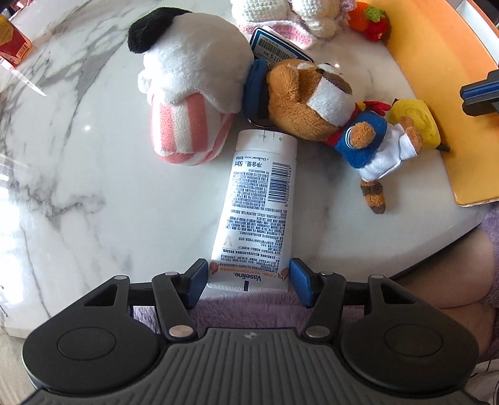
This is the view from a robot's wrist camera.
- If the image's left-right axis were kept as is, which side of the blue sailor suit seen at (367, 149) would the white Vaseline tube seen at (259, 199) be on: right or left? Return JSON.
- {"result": "left"}
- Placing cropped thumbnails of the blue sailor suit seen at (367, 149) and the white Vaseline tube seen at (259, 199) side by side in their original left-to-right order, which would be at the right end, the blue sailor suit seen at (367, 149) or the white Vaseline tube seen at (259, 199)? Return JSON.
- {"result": "the blue sailor suit"}
